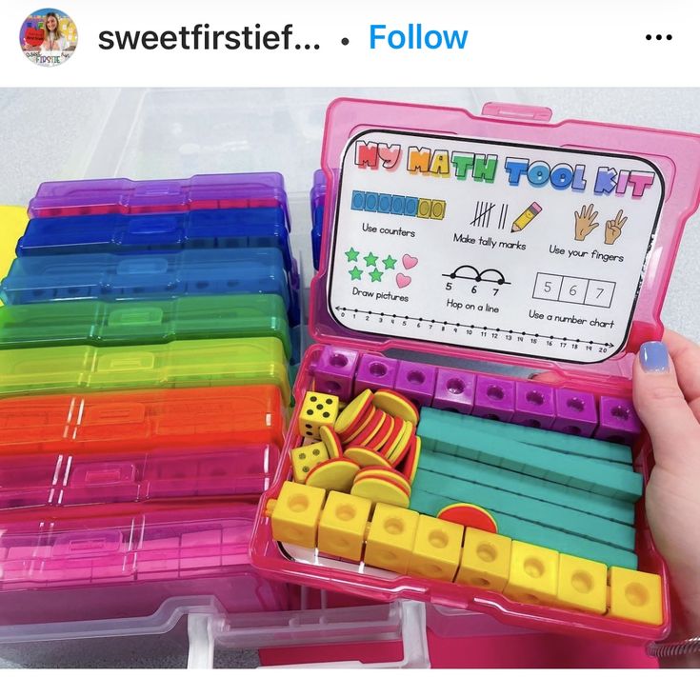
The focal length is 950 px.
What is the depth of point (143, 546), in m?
0.422
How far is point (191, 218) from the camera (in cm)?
52.1
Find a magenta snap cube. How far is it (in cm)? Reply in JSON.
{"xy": [336, 371], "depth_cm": 46.7}
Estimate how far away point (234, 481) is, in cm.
43.3
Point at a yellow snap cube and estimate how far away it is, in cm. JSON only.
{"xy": [344, 526], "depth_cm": 41.4}
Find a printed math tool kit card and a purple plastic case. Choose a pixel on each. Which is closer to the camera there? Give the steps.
Printed math tool kit card: at (491, 242), depth ≈ 45.0 cm
Purple plastic case: at (158, 194), depth ≈ 53.3 cm
Depths: 45.0 < 53.3
Closer: printed math tool kit card
